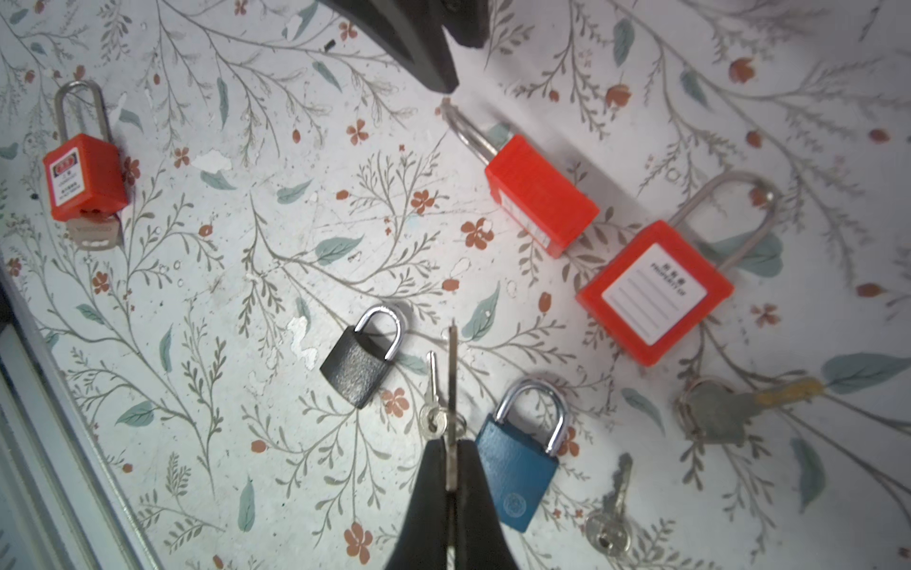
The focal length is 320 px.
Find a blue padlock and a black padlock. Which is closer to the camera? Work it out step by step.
Blue padlock: at (520, 464), depth ≈ 14.5 cm
Black padlock: at (356, 366), depth ≈ 16.7 cm
Compare the depths: 14.5 < 16.7
Closer: blue padlock
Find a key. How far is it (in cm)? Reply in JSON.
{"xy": [608, 535], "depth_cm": 14.5}
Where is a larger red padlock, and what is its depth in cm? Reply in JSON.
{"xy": [87, 191], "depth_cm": 20.8}
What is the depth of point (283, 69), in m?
0.205
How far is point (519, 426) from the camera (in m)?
0.159
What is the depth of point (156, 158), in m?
0.224
